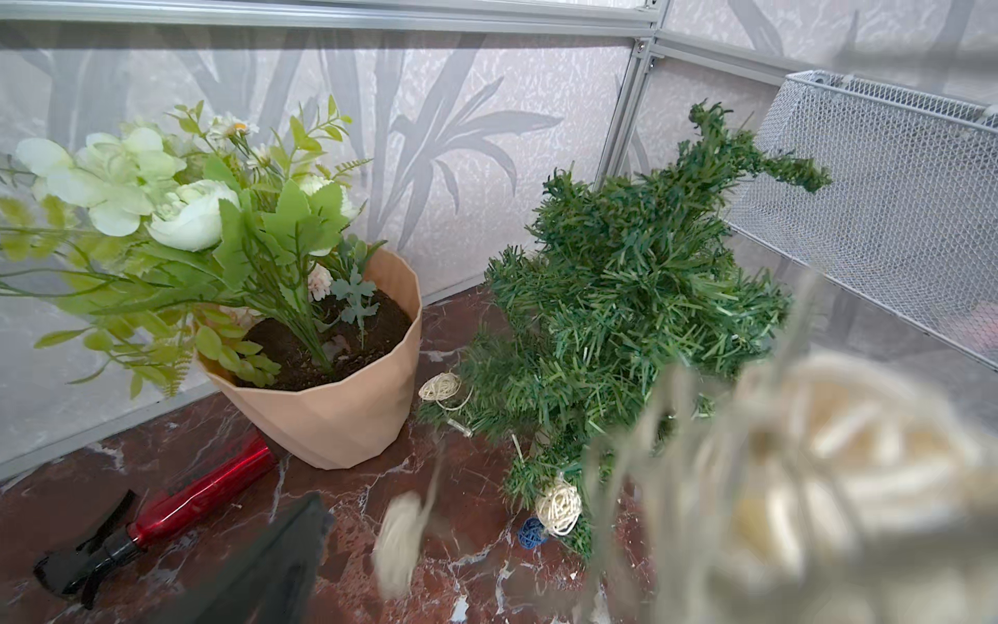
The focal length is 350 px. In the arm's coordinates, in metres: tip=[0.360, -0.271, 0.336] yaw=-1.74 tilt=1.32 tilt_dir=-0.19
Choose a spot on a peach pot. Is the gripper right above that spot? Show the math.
Peach pot: at (334, 423)
Going straight down, the gripper lands: below the image
Gap right in the image ≈ -0.127 m
Gap up in the image ≈ 0.136 m
Image right, in the arm's axes = (cos(yaw), sin(yaw)) = (cos(-1.74), sin(-1.74)) = (-0.168, -0.986)
Image up, in the arm's axes = (-sin(yaw), cos(yaw)) = (0.986, -0.168)
Move = gap right * image right + gap up * image up = -0.127 * (-0.168, -0.986) + 0.136 * (0.986, -0.168) = (0.155, 0.102) m
Goal = tip + move = (0.360, -0.271) + (0.155, 0.102) = (0.515, -0.169) m
Distance to move = sqrt(0.155^2 + 0.102^2) = 0.186 m
Lined up (within 0.02 m)? 0.186 >= 0.02, so no
